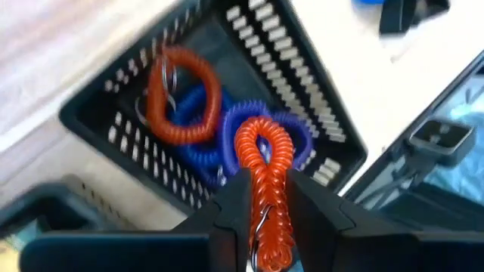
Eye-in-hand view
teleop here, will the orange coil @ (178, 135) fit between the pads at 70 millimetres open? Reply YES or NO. YES
